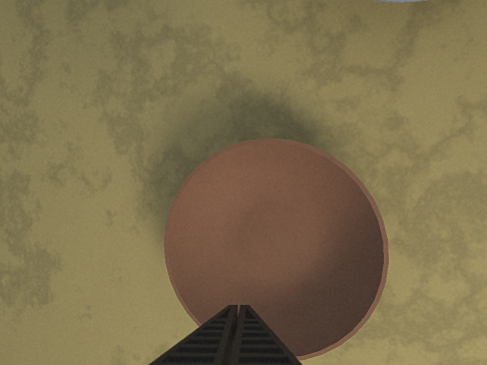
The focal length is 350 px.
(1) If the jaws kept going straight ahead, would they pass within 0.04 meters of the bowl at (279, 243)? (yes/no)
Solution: Yes.
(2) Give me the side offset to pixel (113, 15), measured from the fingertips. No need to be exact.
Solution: Left by 0.11 meters.
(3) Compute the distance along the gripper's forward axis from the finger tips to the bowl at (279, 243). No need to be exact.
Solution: 0.12 meters.
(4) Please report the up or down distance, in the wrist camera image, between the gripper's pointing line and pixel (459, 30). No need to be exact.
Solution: Up by 0.17 meters.
